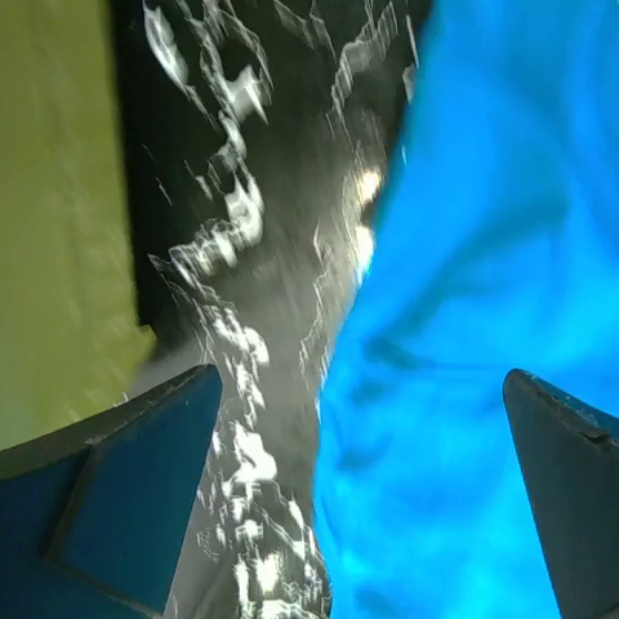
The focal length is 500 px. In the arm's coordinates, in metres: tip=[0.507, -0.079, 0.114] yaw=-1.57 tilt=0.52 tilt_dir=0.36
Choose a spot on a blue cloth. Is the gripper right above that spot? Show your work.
Blue cloth: pixel (577, 237)
Spot straight below the gripper: (403, 284)
Gap right in the picture: about 0.071 m
Gap up in the picture: about 0.028 m
Picture right, in the arm's axes = (cos(yaw), sin(yaw)) = (cos(-1.57), sin(-1.57)) = (0.001, -1.000)
Picture up, in the arm's axes = (-sin(yaw), cos(yaw)) = (1.000, 0.001)
Move = gap right * picture right + gap up * picture up = 0.071 * (0.001, -1.000) + 0.028 * (1.000, 0.001) = (0.028, -0.071) m
New position = tip + move = (0.507, -0.079) + (0.028, -0.071) = (0.535, -0.150) m
Distance to move = sqrt(0.028^2 + (-0.071)^2) = 0.076 m
Lined up (within 0.02 m)? 0.076 >= 0.02, so no
